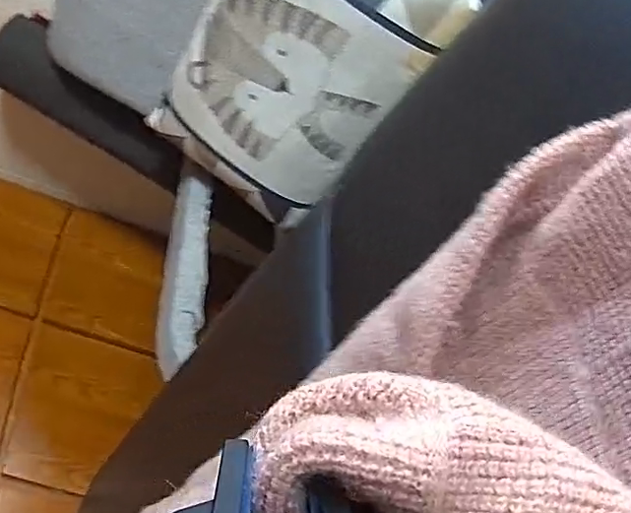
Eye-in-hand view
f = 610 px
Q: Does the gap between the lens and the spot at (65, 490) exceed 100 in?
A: No
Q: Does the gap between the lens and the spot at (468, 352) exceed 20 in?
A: No
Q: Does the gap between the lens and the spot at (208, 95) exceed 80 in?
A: No
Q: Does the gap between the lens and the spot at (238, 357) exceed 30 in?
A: No
